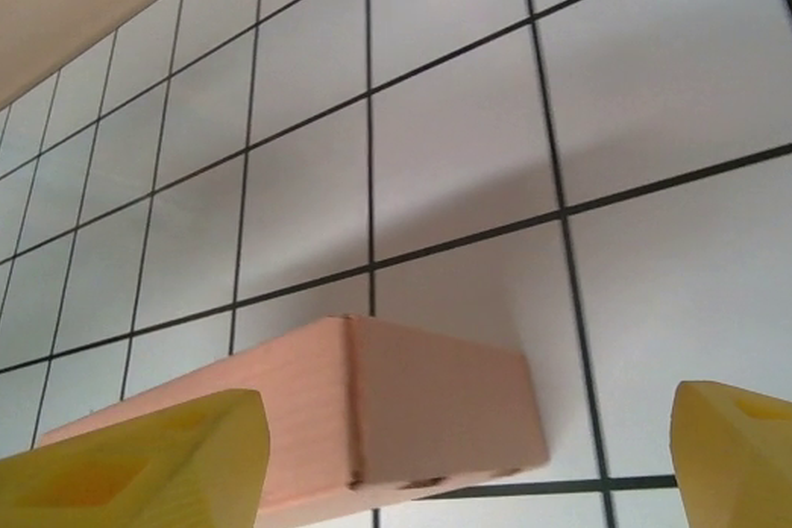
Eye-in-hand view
Input: Can you tell how far the box at 387,411 is from the camera? Give it in inches. A rough figure will do. Format: JSON
Output: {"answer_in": 6}
Input: From the wrist camera, does the box at 387,411 show up left or right of the gripper? Format: JSON
Output: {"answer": "left"}
